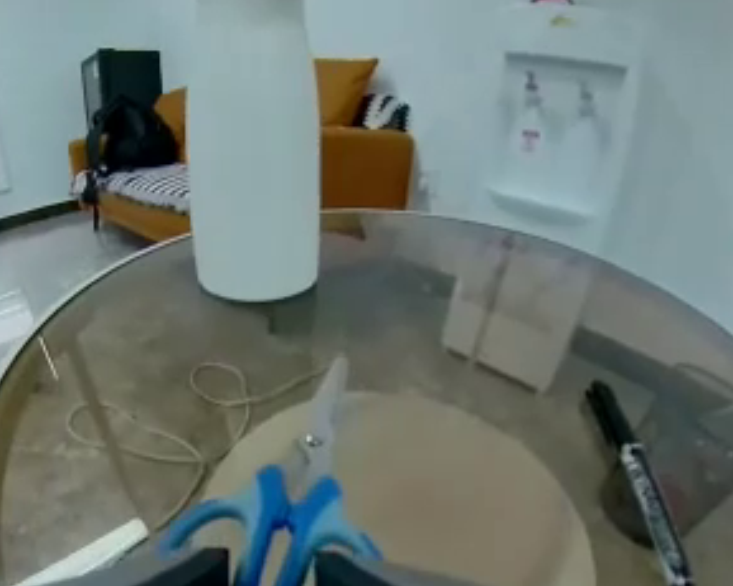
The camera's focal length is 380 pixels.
### farther from camera: the spot at (x=265, y=293) than the spot at (x=102, y=41)? (Y/N)
N

### What's the depth of the spot at (x=148, y=290) in this frame? Answer in centimeters.
~25 centimetres

### What's the distance from my viewpoint to the spot at (x=135, y=211)? Answer in centimeters.
~129 centimetres

### Distance of the spot at (x=432, y=171) from the lens? Answer in centimeters.
~131 centimetres

